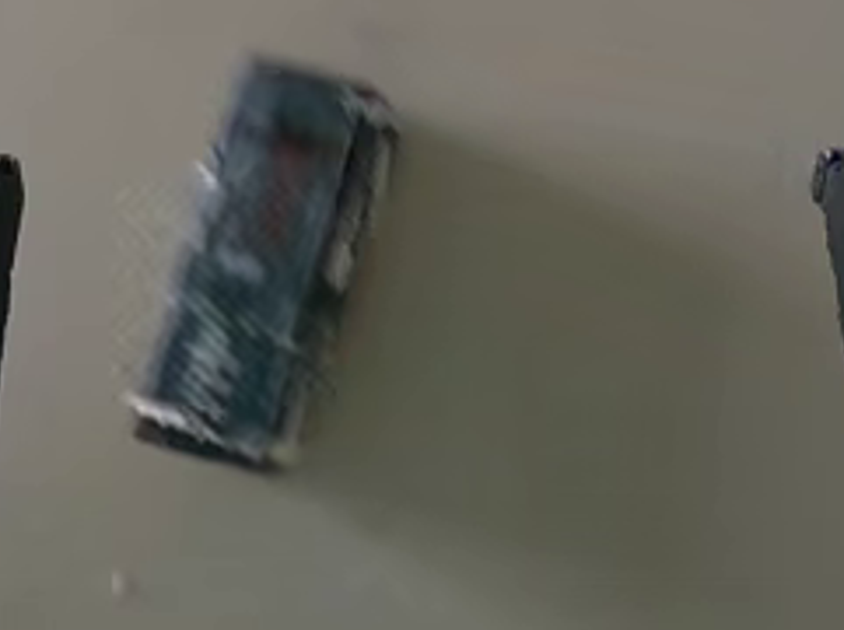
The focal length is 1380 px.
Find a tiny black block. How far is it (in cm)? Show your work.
Location: (264, 260)
Opposite edges: (185, 236), (347, 292)
Apparent size = sqrt((347 - 185)^2 + (292 - 236)^2) = 171 px
Actual size ≈ 1.9 cm
Distance = focal length * actual size / apparent size = 1380 * 1.9 / 171 = 15.3 cm
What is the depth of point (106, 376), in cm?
16.3
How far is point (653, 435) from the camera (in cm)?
14.5
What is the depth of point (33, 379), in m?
0.165
